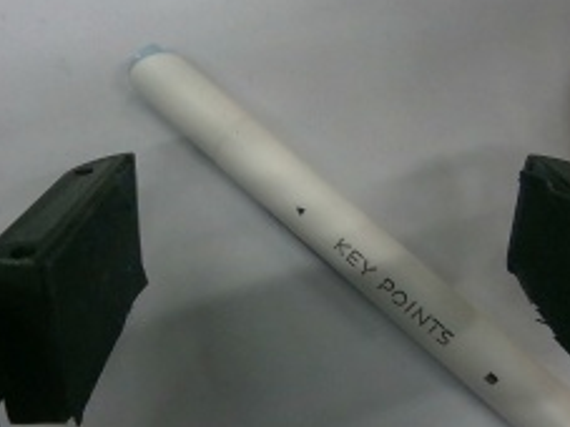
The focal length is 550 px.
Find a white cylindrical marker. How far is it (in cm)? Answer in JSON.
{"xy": [558, 423], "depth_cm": 9.8}
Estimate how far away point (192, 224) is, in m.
0.121
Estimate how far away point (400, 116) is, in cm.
12.8
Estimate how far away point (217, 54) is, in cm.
13.3
